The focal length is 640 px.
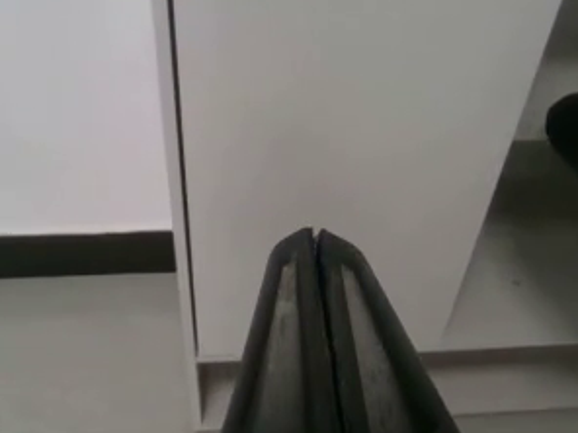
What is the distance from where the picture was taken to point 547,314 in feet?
1.920

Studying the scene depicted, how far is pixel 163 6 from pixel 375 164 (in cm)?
16.2

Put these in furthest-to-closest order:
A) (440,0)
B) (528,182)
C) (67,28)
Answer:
(528,182), (67,28), (440,0)

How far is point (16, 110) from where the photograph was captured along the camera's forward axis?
1.935ft

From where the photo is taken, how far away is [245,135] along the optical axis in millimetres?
381

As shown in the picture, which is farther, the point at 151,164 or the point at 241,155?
the point at 151,164

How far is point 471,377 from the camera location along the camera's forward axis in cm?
65.2

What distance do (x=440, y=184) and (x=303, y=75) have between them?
128mm

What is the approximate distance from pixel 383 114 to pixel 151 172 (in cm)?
32.4

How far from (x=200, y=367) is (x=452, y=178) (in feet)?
0.890

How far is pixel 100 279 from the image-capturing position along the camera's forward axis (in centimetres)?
68.9

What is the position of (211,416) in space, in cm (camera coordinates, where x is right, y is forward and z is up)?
(-7.4, 58.4, -19.0)

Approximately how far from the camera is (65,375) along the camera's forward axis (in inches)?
24.23

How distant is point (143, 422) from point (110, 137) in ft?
0.913

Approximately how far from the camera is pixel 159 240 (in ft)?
2.241

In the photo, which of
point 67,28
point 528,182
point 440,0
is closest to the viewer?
point 440,0

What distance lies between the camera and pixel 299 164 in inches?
15.78

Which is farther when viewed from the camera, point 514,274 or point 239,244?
point 514,274

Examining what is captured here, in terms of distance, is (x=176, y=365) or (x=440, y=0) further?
(x=176, y=365)

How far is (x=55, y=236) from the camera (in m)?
0.666

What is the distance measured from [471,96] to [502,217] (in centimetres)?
30.7

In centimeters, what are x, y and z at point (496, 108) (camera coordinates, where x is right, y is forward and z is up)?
(12.6, 39.8, 6.5)

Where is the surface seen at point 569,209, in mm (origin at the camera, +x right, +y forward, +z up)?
(293, 678, 6)
